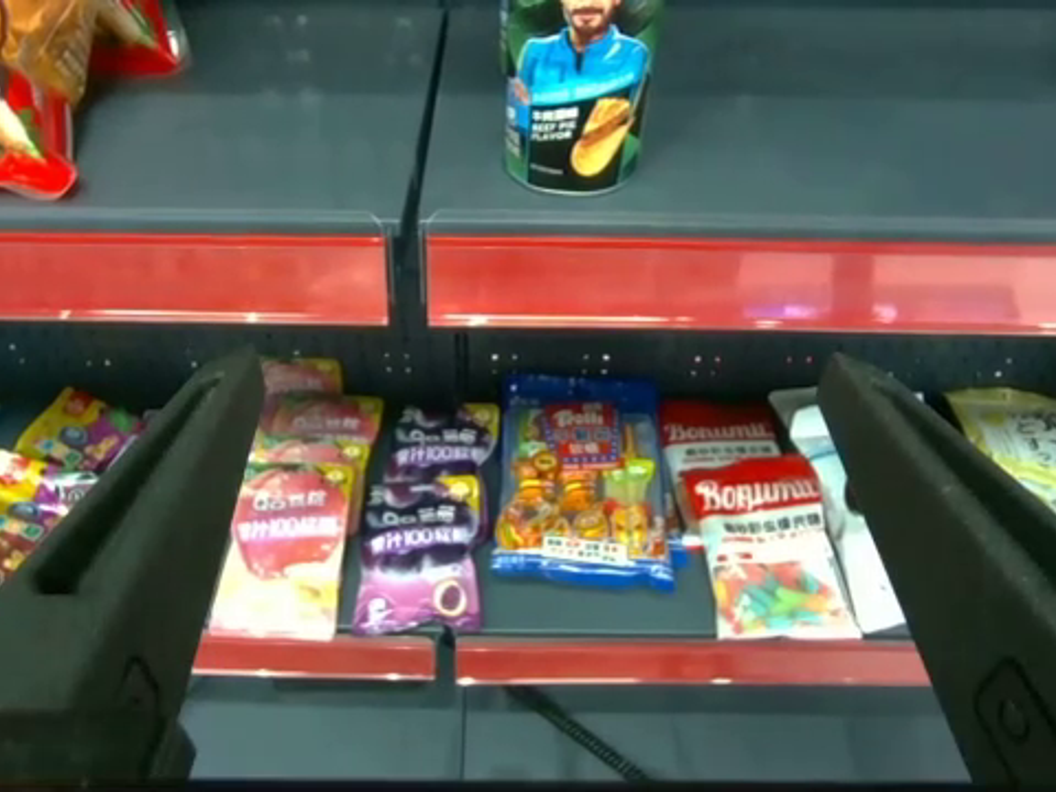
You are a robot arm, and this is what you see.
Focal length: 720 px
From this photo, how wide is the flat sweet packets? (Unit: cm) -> Around 15 cm
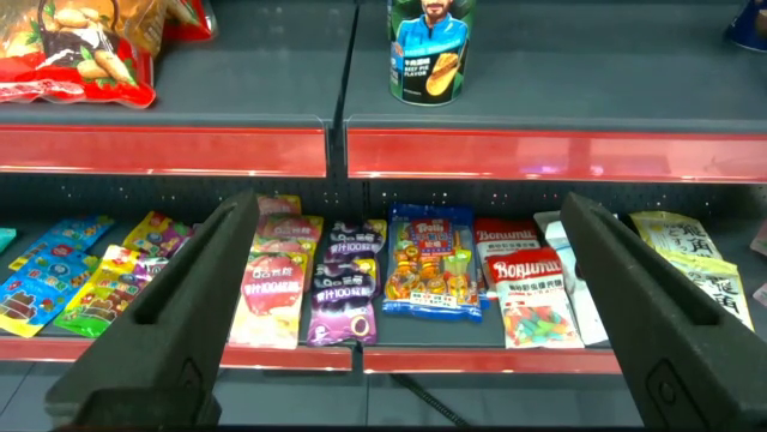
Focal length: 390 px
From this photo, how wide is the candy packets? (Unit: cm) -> Around 15 cm
